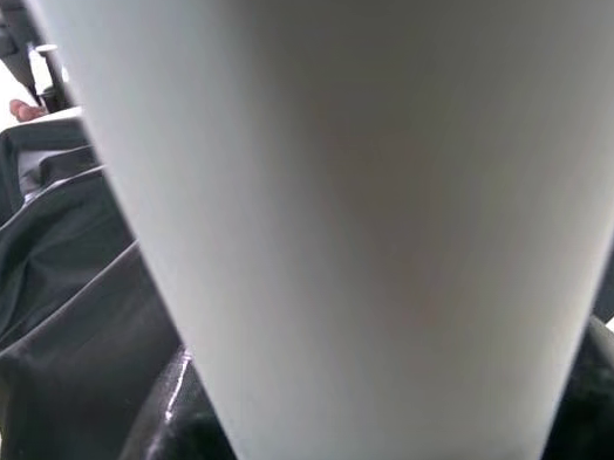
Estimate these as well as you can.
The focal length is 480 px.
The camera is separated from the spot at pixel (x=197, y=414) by 2.4 in.
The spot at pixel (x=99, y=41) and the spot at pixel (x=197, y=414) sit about 1.8 in from each other.
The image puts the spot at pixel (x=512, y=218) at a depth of 1.9 in.
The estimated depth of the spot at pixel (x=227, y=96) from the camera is 1.7 in.
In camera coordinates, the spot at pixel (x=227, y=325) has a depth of 2.3 in.
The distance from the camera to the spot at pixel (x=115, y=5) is 1.7 in.
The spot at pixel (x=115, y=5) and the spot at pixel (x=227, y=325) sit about 1.4 in from each other.
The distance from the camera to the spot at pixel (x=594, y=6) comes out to 1.6 in.
